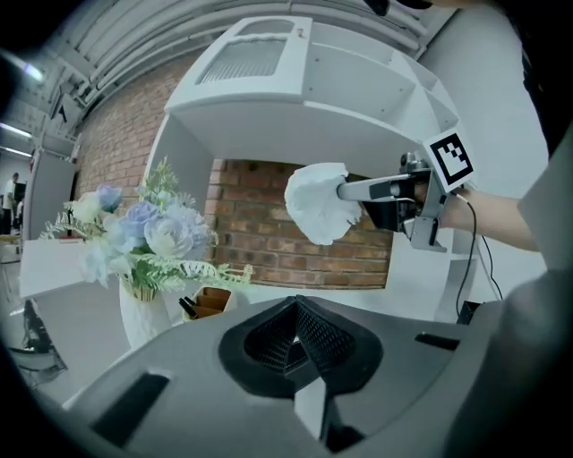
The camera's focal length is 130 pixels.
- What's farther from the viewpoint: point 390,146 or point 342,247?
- Point 342,247
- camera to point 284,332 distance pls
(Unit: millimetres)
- Approximately 84 mm
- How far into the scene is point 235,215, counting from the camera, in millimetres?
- Approximately 482 mm
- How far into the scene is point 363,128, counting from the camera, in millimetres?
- Approximately 220 mm
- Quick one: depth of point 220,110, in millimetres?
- Approximately 204 mm
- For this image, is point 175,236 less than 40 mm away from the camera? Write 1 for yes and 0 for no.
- 0
